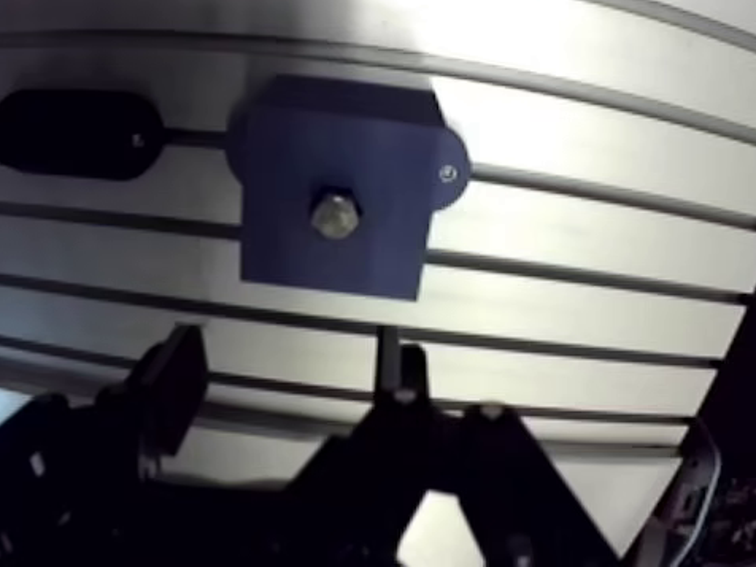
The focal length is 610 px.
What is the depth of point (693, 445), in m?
0.397
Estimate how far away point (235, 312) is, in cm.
34.2
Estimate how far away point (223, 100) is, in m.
0.277
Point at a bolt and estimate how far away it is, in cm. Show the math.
Location: (334, 218)
Opposite edges: (312, 216), (359, 216)
Span in the image = 359 - 312 = 47 px
Real span ≈ 1.8 cm
Distance = focal length · real span / span in the image = 610 · 1.8 / 47 = 23.4 cm
